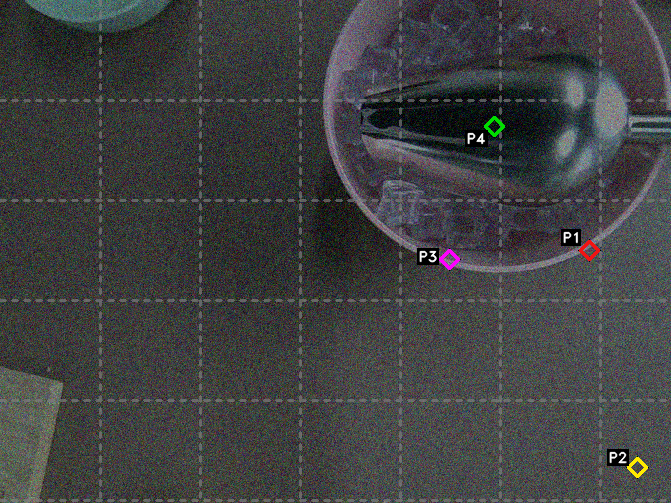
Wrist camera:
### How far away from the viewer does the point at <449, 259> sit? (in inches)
11.1

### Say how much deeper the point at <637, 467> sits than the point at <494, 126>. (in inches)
3.5

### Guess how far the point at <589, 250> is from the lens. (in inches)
14.6

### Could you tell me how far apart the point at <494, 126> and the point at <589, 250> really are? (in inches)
6.3

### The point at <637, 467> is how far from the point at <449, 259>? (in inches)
9.4

